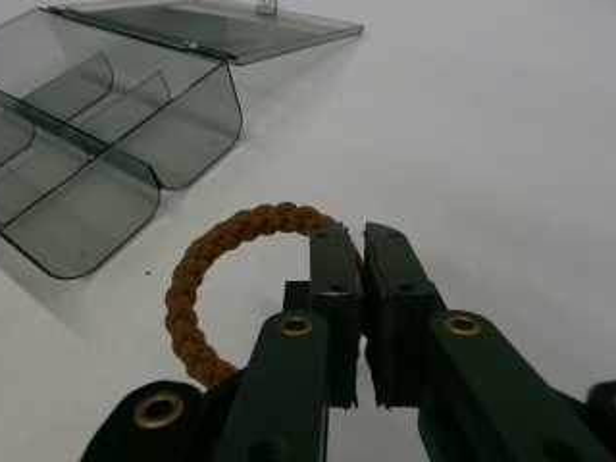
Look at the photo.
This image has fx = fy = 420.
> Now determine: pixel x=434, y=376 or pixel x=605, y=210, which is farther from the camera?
pixel x=605, y=210
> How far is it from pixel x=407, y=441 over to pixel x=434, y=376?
roughly 2.8 inches
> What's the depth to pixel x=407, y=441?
roughly 5.0 inches
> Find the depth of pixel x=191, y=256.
roughly 3.6 inches
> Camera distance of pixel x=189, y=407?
roughly 2.2 inches
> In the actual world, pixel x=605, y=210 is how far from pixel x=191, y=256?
roughly 6.6 inches
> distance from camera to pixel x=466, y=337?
roughly 2.5 inches
